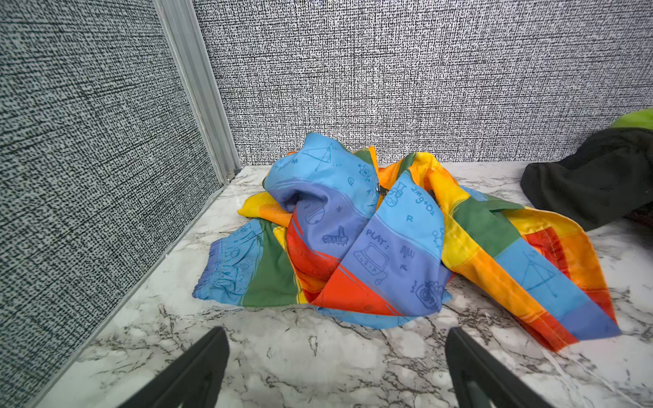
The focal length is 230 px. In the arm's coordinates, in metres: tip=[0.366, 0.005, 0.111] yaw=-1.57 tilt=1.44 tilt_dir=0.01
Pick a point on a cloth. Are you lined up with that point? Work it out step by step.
Cloth: at (348, 241)
Spot straight below the gripper: below the picture
Offset right in the picture ≈ 0.012 m
Offset up in the picture ≈ 0.092 m
Picture right, in the arm's axes = (cos(yaw), sin(yaw)) = (cos(-1.57), sin(-1.57)) = (0.001, -1.000)
Picture up, in the arm's axes = (-sin(yaw), cos(yaw)) = (1.000, 0.001)
Move = offset right × picture right + offset up × picture up = 0.012 × (0.001, -1.000) + 0.092 × (1.000, 0.001) = (0.092, -0.012) m
Target = tip + move = (0.366, 0.005) + (0.092, -0.012) = (0.458, -0.007) m
Distance to move = √(0.092² + (-0.012)²) = 0.093 m
Lined up (within 0.02 m)? 0.093 ≥ 0.02, so no
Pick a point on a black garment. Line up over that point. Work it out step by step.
Black garment: at (597, 184)
Spot straight below the gripper: below the picture
Offset right in the picture ≈ 0.322 m
Offset up in the picture ≈ 0.192 m
Picture right, in the arm's axes = (cos(yaw), sin(yaw)) = (cos(-1.57), sin(-1.57)) = (0.001, -1.000)
Picture up, in the arm's axes = (-sin(yaw), cos(yaw)) = (1.000, 0.001)
Move = offset right × picture right + offset up × picture up = 0.322 × (0.001, -1.000) + 0.192 × (1.000, 0.001) = (0.192, -0.322) m
Target = tip + move = (0.366, 0.005) + (0.192, -0.322) = (0.558, -0.317) m
Distance to move = √(0.192² + (-0.322)²) = 0.375 m
Lined up to begin with (within 0.02 m)? 0.375 ≥ 0.02, so no
